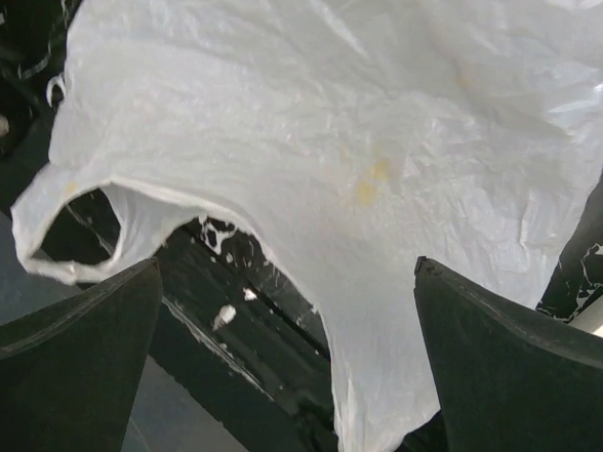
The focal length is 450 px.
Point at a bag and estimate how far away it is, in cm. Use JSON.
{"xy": [359, 106], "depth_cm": 30.5}
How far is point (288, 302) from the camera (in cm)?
39.9
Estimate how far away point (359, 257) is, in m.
0.296
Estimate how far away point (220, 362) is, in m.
0.413
